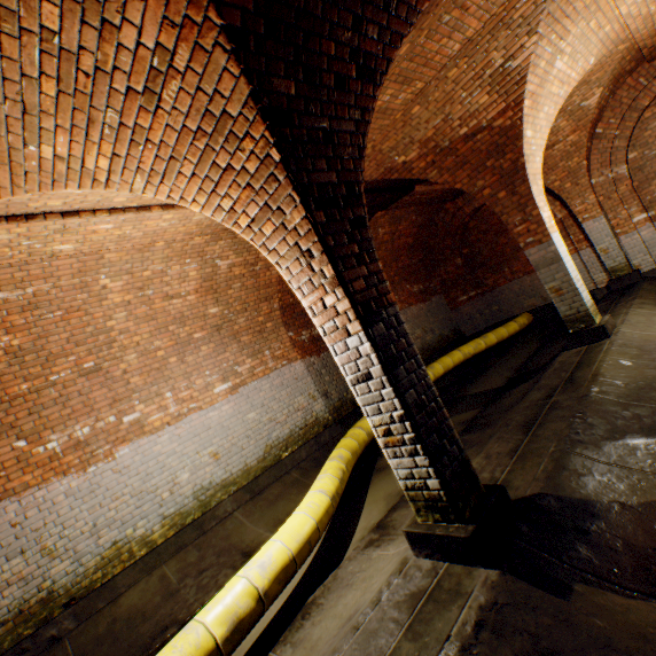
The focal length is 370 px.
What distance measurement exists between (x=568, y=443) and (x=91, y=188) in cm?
493

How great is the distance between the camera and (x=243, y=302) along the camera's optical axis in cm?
754

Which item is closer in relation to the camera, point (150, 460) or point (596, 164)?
point (150, 460)

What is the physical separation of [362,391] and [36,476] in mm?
5087

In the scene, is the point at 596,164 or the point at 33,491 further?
the point at 596,164

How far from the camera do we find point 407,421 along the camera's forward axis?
8.82 feet

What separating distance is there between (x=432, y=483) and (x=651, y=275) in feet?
31.7

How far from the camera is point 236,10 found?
2.03 meters

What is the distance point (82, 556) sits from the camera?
5.10 m

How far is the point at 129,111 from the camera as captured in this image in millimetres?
2522

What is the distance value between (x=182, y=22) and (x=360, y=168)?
1502 mm

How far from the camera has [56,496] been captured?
16.9 feet

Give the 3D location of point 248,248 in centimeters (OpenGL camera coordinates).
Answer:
(-152, 151, -698)

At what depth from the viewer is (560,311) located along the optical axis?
6.29 meters

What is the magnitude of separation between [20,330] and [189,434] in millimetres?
2941

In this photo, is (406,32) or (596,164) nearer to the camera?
(406,32)

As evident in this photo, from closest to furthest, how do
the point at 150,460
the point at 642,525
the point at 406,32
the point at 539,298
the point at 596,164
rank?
the point at 642,525, the point at 406,32, the point at 150,460, the point at 596,164, the point at 539,298

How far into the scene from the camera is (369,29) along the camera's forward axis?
9.00 feet

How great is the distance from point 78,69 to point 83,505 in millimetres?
5511

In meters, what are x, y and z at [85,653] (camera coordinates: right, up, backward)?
(-2.92, -3.92, -4.40)

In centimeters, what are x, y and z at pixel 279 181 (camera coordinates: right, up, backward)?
(-34, 103, -258)

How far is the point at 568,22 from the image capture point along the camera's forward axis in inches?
190

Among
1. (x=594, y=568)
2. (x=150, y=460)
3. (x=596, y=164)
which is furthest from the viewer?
(x=596, y=164)
